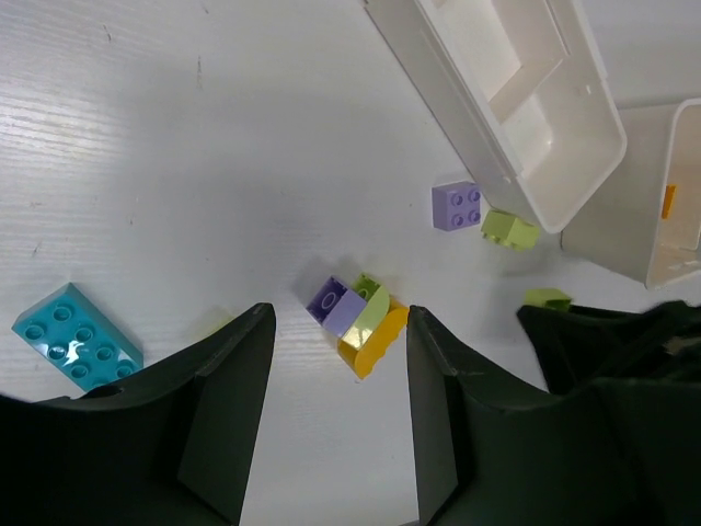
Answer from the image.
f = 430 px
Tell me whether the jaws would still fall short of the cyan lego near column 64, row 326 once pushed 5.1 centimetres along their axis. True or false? False
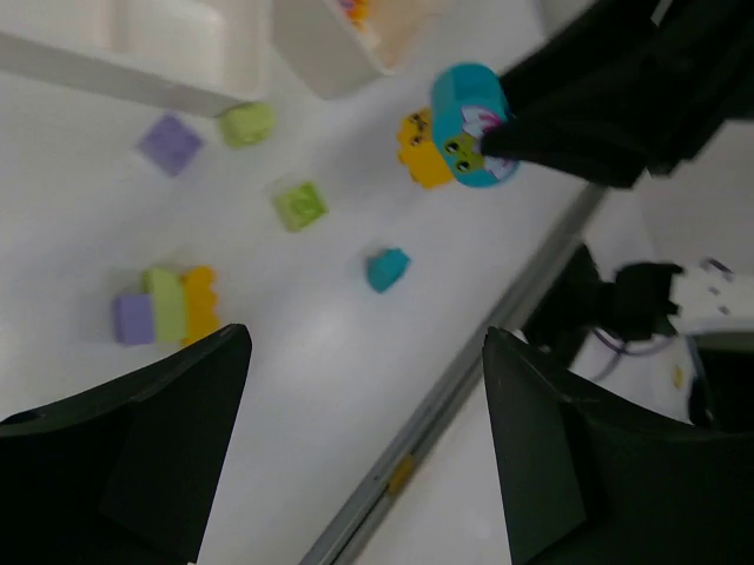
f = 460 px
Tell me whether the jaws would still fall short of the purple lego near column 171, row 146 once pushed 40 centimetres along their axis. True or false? False
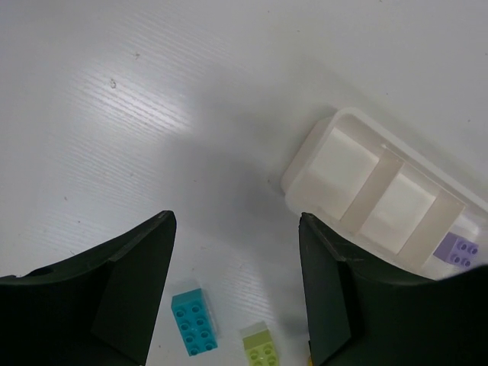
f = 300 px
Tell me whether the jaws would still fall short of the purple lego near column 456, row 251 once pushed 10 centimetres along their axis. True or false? False
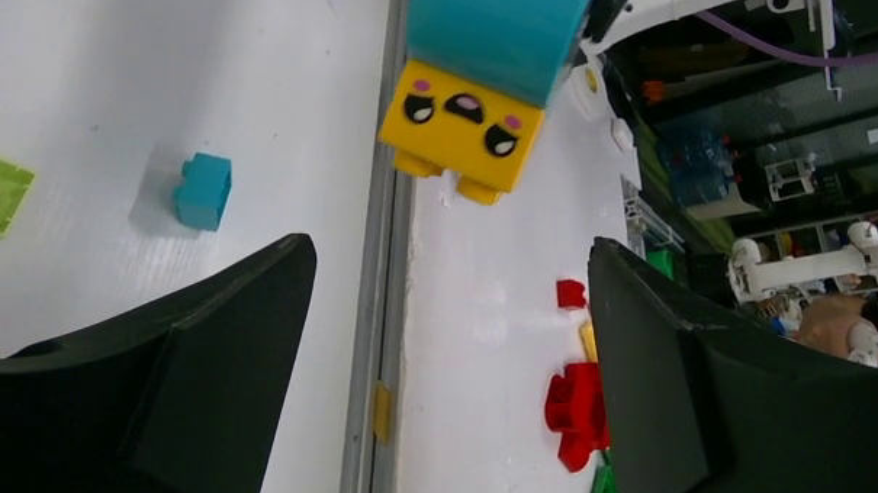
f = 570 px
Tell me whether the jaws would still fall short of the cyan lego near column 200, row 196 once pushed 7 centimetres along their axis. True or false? True
